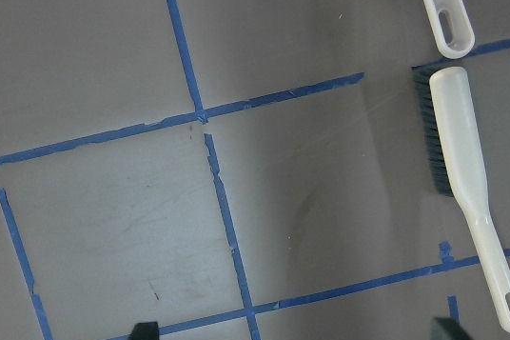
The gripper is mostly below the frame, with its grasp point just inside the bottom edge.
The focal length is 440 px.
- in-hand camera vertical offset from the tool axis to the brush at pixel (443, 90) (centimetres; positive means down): -10.8
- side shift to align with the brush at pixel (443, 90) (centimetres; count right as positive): +17.1
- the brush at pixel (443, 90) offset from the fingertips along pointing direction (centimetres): 29.6
